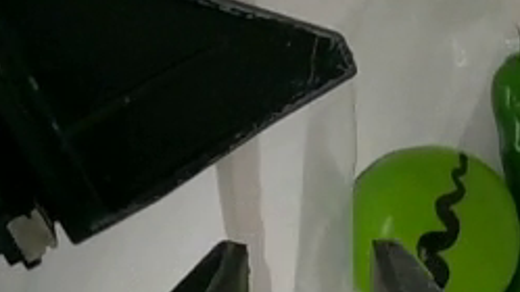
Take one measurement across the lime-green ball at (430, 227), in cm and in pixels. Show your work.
Real size: about 7.1 cm
Endpoints: (353, 217), (518, 240)
Size in the image = sqrt((518 - 353)^2 + (240 - 217)^2) = 167 px
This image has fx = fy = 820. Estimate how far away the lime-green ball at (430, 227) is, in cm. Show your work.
Distance = focal length * real size / size in the image = 820 * 7.1 / 167 = 34.9 cm
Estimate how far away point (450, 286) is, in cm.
33.5
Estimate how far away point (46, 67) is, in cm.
17.9
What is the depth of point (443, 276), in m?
0.34
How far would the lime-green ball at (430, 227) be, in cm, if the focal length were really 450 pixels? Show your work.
Distance = focal length * real size / size in the image = 450 * 7.1 / 167 = 19.1 cm
